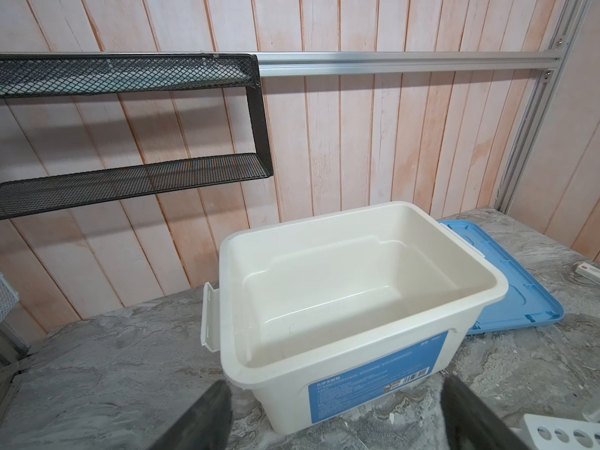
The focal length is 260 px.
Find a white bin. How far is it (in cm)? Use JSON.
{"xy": [354, 297], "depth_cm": 51.6}
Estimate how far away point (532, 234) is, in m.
0.70
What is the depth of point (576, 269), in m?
0.58
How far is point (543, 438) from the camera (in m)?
0.30
